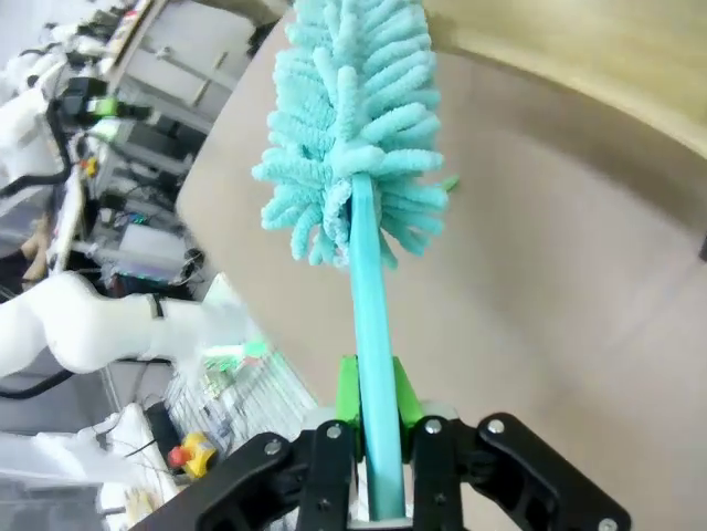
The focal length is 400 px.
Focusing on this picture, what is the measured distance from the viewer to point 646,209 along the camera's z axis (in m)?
0.287

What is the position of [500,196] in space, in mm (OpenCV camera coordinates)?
(147, -79, 378)

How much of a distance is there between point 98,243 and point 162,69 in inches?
70.35

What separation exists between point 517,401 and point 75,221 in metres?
2.176

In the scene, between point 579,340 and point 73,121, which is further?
point 73,121

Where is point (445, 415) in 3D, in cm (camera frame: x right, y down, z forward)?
(2.8, 4.4, 11.6)

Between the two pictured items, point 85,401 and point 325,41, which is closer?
point 325,41

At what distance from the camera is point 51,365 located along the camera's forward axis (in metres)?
2.806

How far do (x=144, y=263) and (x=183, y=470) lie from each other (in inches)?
63.05

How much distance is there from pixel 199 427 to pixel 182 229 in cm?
160.3

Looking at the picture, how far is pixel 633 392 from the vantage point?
274mm

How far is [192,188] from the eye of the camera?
0.740m

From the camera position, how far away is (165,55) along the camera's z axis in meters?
1.518

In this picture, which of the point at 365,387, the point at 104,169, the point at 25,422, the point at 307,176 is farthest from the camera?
the point at 25,422

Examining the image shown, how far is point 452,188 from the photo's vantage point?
1.351 feet

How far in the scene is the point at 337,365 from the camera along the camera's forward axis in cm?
46.6

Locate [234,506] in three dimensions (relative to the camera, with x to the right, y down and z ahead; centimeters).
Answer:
(-3.2, 6.1, 8.9)

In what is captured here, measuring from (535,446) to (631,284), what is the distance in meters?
0.277

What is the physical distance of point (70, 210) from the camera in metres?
1.769

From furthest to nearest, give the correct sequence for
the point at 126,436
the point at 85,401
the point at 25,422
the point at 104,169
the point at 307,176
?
the point at 85,401
the point at 25,422
the point at 104,169
the point at 126,436
the point at 307,176

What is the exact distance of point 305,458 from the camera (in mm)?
106

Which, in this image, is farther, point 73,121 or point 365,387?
point 73,121

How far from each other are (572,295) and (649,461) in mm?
171
